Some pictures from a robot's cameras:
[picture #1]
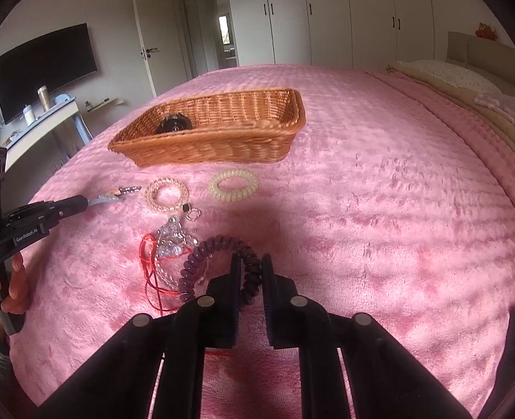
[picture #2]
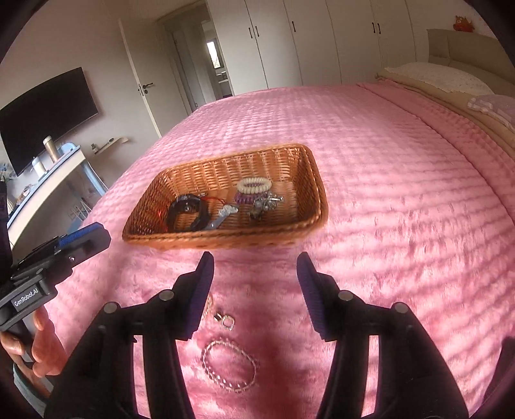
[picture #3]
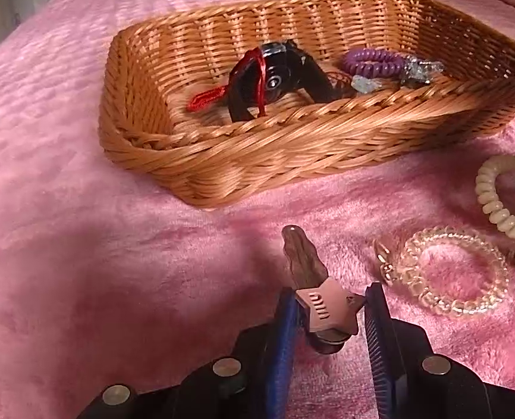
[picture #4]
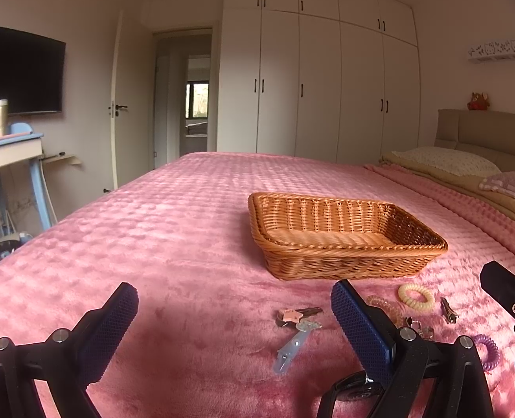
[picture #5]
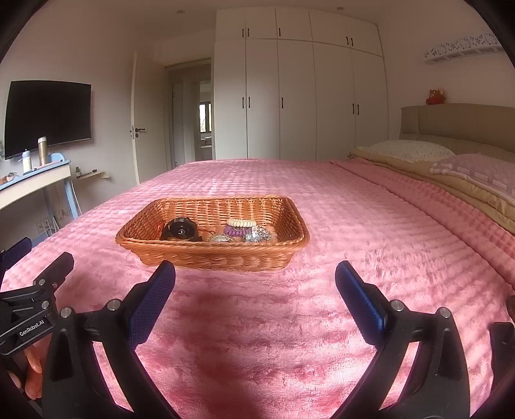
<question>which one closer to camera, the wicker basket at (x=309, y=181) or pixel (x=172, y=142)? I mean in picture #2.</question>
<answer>the wicker basket at (x=309, y=181)</answer>
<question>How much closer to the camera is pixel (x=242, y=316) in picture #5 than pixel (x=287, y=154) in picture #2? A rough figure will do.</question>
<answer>5in</answer>
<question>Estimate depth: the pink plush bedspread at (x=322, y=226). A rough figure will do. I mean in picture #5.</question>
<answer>16in</answer>
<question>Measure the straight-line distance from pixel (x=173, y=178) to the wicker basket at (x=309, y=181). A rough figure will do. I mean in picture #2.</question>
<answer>10in</answer>
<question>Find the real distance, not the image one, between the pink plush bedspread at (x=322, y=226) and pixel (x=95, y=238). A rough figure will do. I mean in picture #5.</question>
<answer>20in</answer>
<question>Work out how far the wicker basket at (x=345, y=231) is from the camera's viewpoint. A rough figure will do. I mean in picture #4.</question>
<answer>16in</answer>
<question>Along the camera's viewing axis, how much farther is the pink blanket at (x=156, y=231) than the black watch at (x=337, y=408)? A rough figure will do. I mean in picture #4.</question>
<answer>9in</answer>
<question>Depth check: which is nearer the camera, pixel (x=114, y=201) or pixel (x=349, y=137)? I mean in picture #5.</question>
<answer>pixel (x=114, y=201)</answer>
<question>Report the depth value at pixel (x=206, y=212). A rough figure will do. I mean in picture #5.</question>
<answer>16in</answer>
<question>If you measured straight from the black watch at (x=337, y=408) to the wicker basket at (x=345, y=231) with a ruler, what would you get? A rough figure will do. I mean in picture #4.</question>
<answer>13in</answer>
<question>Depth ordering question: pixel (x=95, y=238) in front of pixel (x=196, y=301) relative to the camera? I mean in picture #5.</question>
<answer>no</answer>
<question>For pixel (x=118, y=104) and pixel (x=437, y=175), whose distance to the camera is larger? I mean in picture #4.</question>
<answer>pixel (x=118, y=104)</answer>
